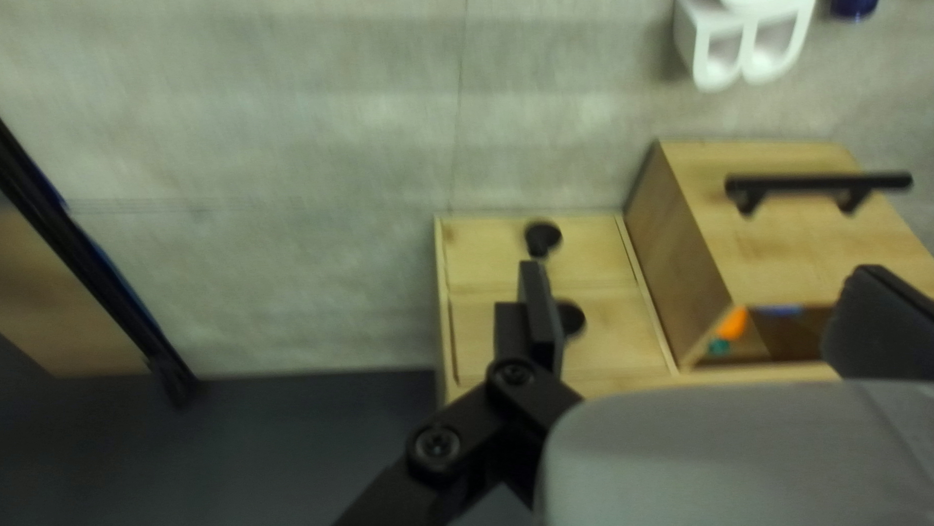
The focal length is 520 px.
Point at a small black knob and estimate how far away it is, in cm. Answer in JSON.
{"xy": [543, 233], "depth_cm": 41.2}
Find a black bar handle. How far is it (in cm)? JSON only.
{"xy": [747, 189], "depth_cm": 33.4}
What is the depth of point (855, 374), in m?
0.136
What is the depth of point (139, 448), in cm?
63.5
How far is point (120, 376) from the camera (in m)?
0.678
